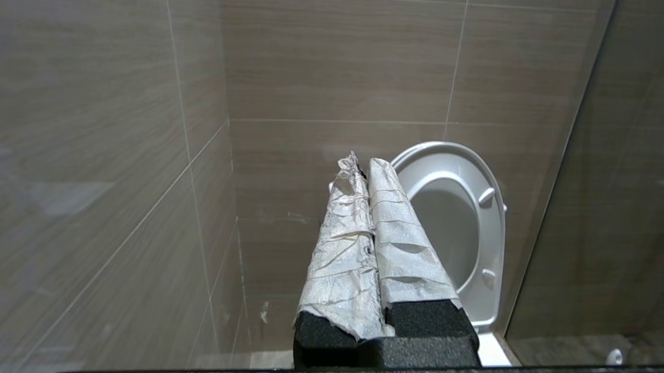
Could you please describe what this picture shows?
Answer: A gripper with two fingers wrapped in whitish tape is seen in front of a white toilet with its seat raised, in a room with brownish-grey tiled walls.
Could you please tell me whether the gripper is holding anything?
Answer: The gripper does not appear to be holding anything, as its two wrapped fingers are closed together.
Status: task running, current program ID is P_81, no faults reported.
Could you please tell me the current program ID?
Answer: P_81
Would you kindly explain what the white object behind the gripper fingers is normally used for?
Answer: It is a toilet seat, which is normally used for sitting on when using a toilet.
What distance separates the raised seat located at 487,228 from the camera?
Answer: about 0.772 m
